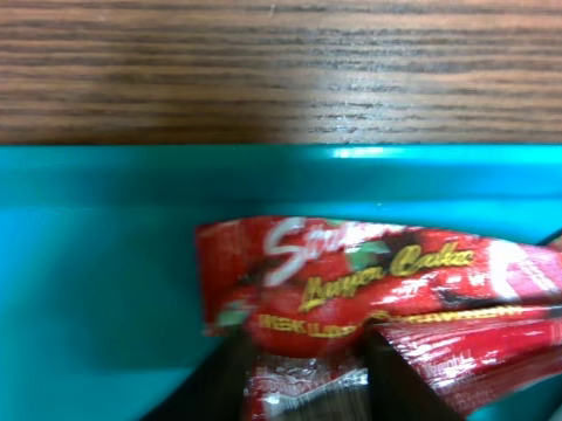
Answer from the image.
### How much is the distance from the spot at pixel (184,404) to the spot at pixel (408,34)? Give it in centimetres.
9.2 cm

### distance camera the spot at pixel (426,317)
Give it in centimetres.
8.7 cm

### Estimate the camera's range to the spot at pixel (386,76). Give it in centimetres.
9.2 cm

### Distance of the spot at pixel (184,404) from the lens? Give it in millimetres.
60 mm

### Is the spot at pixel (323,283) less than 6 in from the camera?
yes

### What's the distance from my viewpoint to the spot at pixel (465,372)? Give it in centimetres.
8.8 cm

